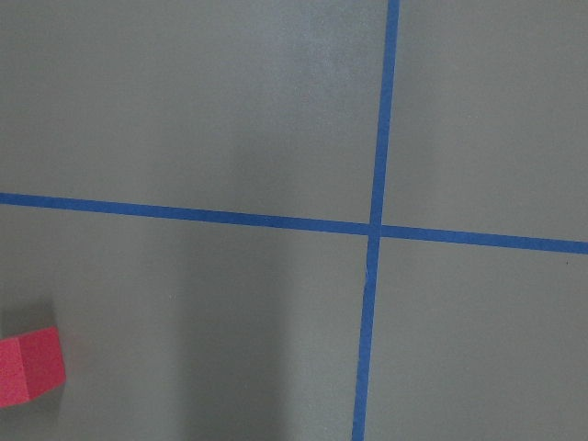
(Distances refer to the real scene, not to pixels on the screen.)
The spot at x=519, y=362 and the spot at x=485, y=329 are 4.0 cm apart.
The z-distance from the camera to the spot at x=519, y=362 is 35.7 cm.
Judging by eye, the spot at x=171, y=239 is 37.1 cm from the camera.
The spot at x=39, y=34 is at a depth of 38.0 cm.
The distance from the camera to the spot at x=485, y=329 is 35.9 cm.
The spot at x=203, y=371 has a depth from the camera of 36.7 cm.
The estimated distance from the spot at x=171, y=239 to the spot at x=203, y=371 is 11.8 cm.
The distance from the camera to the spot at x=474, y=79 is 36.4 cm.
